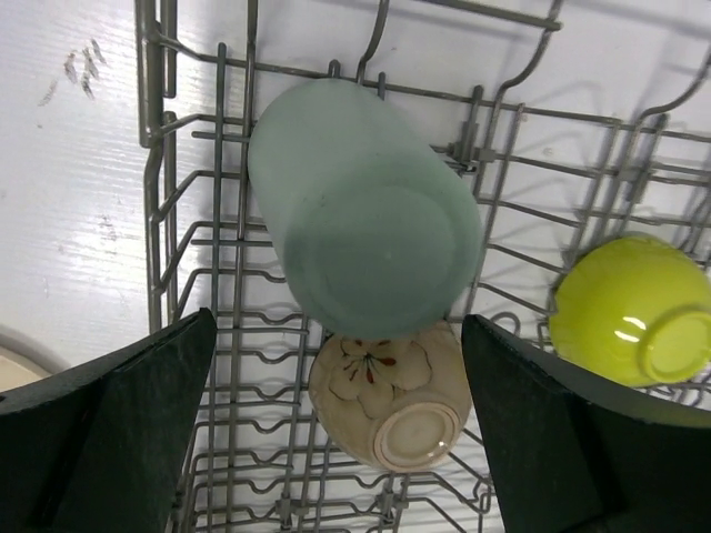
Moving the mint-green cup at column 361, row 211 over to the lime-green bowl at column 633, row 311 requires a horizontal shift in the frame to the right.
In this photo, the way the tan flower-painted bowl at column 389, row 405 must go, left or right, to reach the lime-green bowl at column 633, row 311 is right.
The lime-green bowl at column 633, row 311 is the target; the vertical direction the mint-green cup at column 361, row 211 needs to travel in the image is down.
